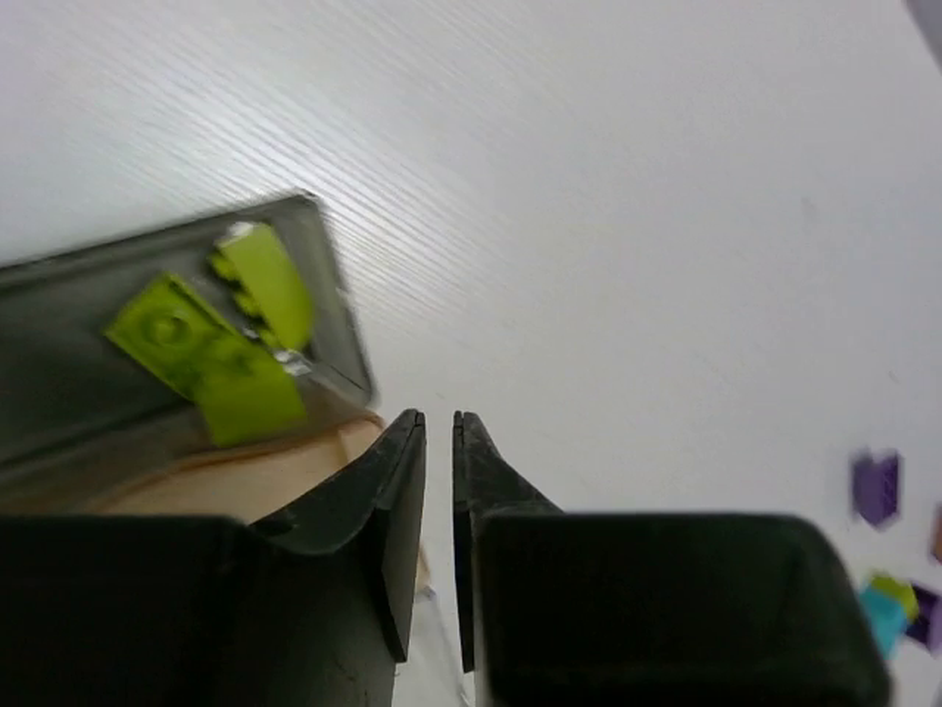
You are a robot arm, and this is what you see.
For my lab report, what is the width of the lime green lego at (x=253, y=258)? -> About 2.6 cm across.
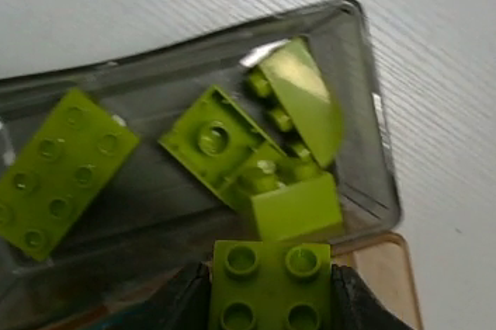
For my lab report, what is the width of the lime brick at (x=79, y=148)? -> About 3.1 cm across.
